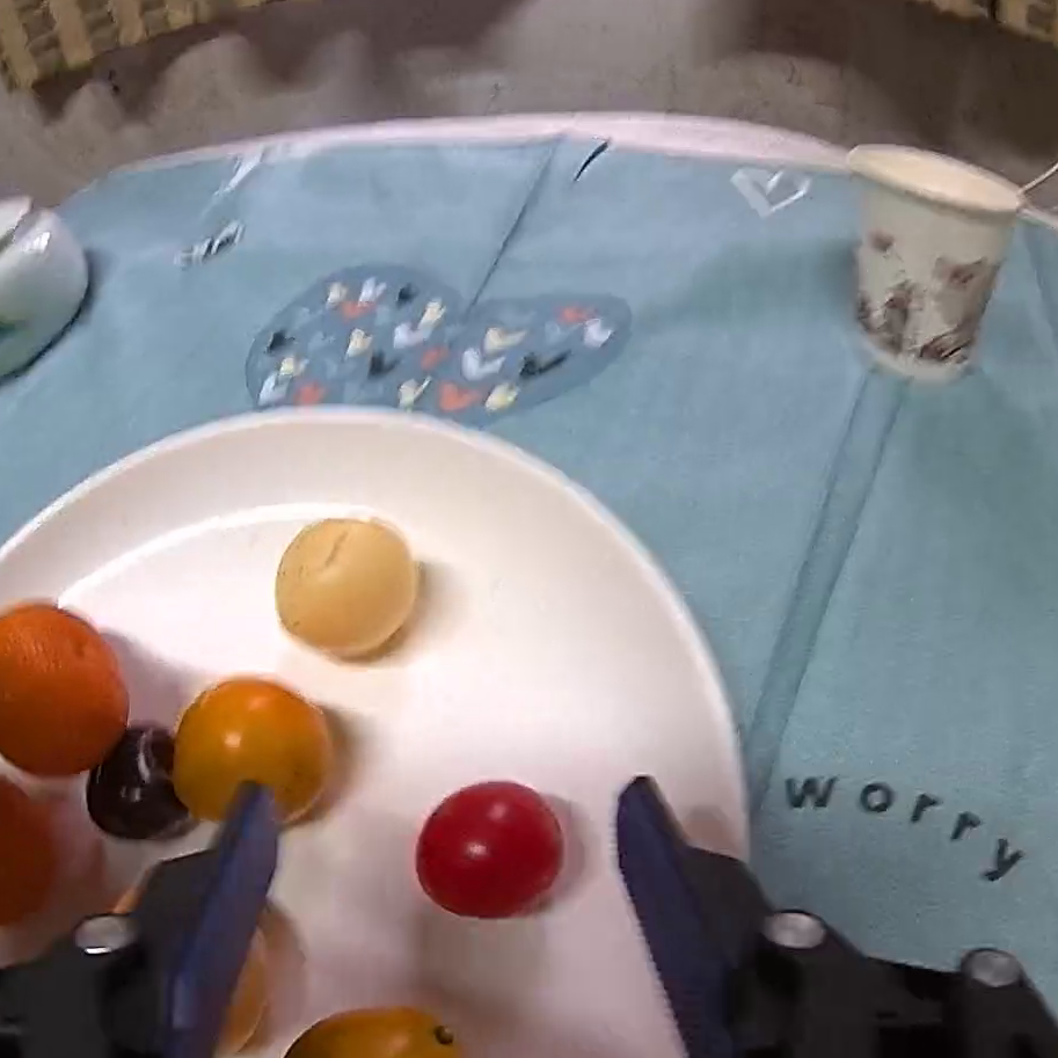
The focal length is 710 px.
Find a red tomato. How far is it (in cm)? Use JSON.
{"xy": [490, 848], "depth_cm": 13.8}
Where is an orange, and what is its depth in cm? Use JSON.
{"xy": [46, 690], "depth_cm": 15.3}
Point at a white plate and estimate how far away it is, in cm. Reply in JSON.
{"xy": [577, 576], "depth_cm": 17.8}
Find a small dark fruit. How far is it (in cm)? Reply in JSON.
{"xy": [137, 781], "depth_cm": 16.5}
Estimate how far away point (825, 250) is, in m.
0.272
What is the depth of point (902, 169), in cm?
18.4
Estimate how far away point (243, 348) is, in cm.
30.5
